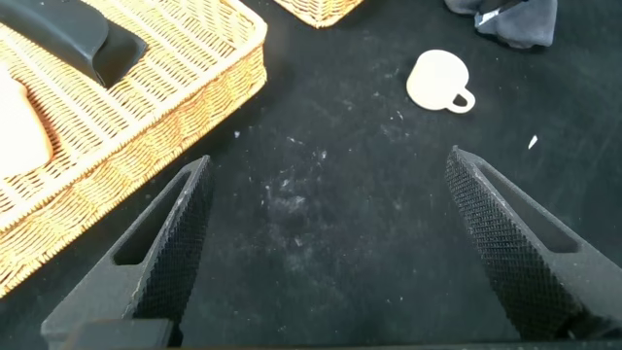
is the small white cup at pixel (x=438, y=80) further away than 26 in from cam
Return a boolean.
false
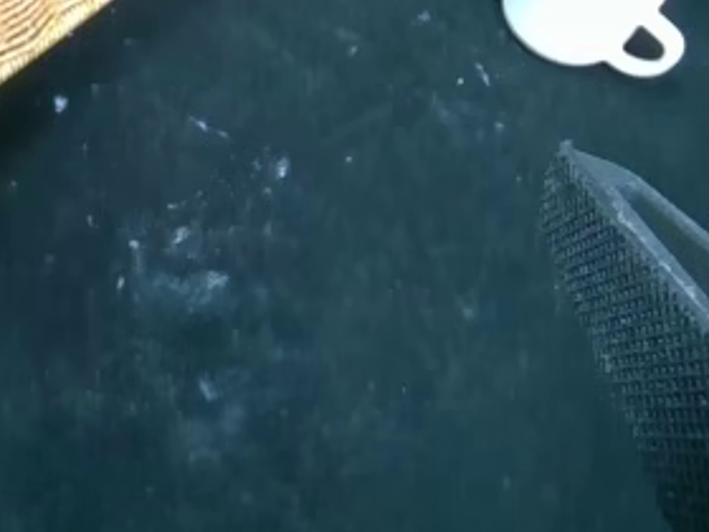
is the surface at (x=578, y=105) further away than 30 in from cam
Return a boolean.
false
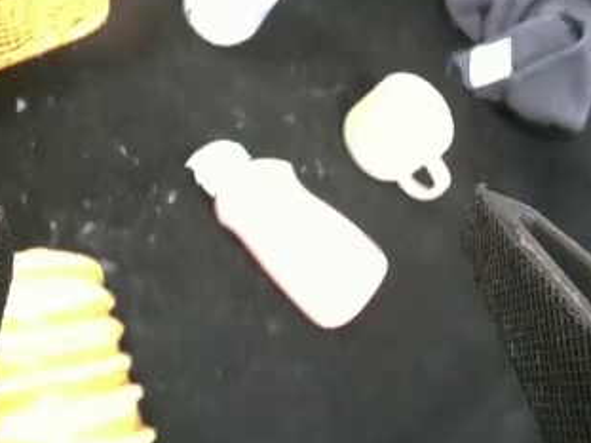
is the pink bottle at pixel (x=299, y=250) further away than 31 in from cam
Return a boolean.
false
